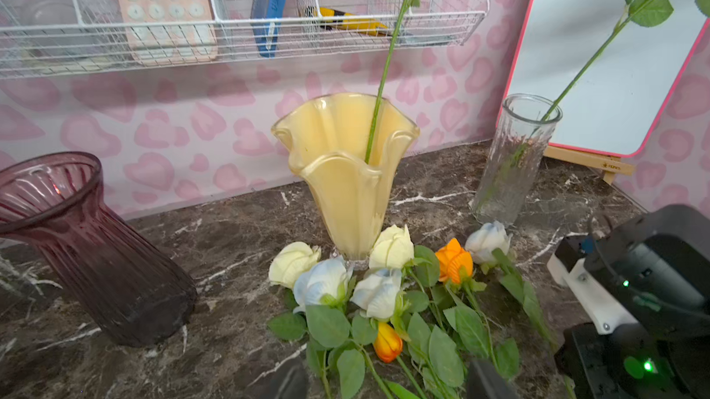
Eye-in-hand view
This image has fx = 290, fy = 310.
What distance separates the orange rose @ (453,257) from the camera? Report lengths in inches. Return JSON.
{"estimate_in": 16.2}
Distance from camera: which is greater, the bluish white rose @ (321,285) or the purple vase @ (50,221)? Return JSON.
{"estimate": "bluish white rose"}
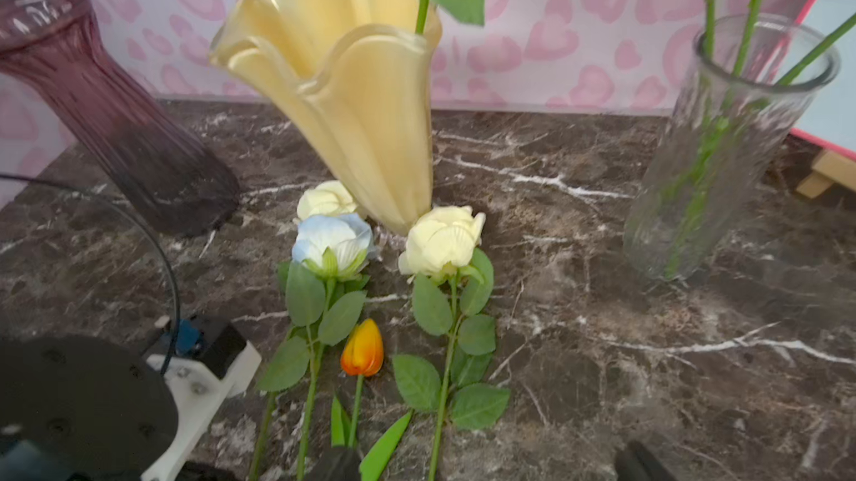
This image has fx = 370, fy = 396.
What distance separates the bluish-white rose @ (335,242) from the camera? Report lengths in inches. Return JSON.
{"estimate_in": 13.6}
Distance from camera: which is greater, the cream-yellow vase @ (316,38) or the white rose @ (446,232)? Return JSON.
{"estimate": "white rose"}
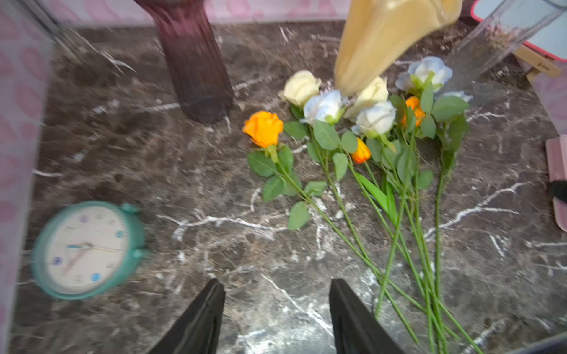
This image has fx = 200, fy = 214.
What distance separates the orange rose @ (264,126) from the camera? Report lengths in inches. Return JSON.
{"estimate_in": 13.5}
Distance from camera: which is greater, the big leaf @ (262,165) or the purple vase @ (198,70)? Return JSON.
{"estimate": "big leaf"}
